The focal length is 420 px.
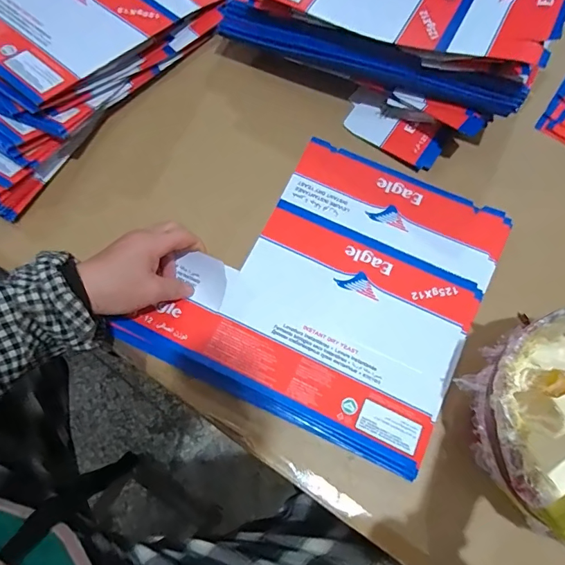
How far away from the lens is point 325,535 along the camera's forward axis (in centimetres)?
42.9

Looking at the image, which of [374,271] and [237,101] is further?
[237,101]

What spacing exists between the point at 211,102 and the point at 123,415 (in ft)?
2.967

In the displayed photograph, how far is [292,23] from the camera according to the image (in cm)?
46.1

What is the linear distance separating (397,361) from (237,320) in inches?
6.55

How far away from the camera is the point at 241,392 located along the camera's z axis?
41.2cm

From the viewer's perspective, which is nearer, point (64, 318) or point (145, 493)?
point (64, 318)

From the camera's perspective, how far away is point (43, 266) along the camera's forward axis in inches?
13.56

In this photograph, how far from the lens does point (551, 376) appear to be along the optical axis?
0.335 m

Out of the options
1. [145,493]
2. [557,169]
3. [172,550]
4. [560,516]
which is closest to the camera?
[560,516]

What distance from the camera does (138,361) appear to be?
432mm

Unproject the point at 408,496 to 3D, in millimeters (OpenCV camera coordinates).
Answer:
(117, 199, 390)

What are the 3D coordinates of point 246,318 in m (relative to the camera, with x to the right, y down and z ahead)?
(-0.036, 0.037, 0.429)

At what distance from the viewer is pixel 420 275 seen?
0.453m

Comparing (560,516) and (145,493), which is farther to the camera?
(145,493)

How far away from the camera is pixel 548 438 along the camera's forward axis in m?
0.380

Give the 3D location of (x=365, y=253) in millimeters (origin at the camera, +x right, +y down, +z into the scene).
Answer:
(92, -32, 461)

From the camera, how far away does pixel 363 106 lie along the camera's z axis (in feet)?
1.666

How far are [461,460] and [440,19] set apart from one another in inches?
17.17

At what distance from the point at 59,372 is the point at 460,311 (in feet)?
1.637

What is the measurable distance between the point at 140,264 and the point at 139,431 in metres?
0.880

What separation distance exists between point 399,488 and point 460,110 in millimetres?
391

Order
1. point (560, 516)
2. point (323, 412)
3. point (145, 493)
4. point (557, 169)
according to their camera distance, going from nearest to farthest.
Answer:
point (560, 516) < point (323, 412) < point (557, 169) < point (145, 493)
